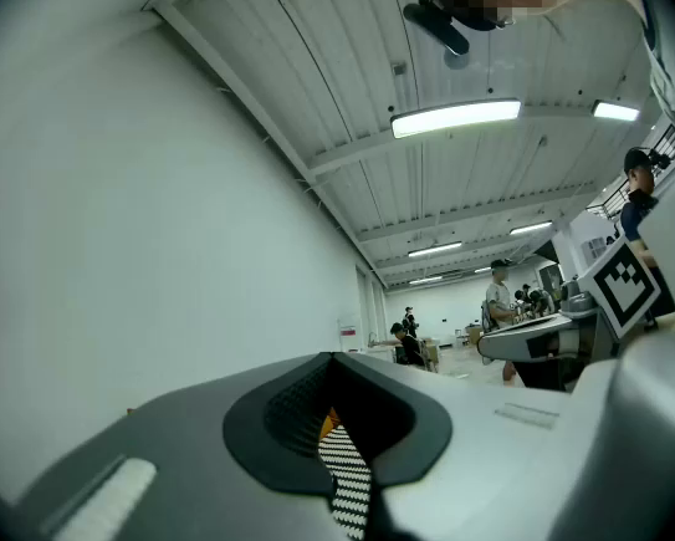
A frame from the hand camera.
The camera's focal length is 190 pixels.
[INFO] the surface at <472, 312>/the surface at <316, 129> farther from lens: the surface at <472, 312>
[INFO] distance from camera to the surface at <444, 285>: 5.2 m
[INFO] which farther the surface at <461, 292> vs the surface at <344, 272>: the surface at <461, 292>
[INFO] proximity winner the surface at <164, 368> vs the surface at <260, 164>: the surface at <164, 368>
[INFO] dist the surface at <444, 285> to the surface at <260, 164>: 5.5 m
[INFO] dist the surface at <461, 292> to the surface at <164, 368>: 6.1 m
